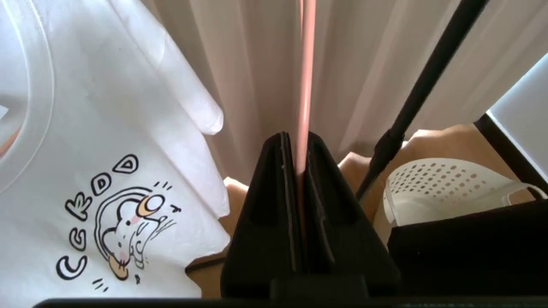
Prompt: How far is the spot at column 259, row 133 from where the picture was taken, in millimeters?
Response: Roughly 1010 millimeters.

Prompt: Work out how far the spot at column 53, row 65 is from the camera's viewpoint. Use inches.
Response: Depth: 10.1 inches.

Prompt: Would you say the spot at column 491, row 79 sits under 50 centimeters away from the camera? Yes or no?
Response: No

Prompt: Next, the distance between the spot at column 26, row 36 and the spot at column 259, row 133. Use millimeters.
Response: About 793 millimeters apart.

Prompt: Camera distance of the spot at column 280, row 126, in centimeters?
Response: Its depth is about 99.7 centimeters.

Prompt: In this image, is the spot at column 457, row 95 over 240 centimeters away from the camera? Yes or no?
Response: No

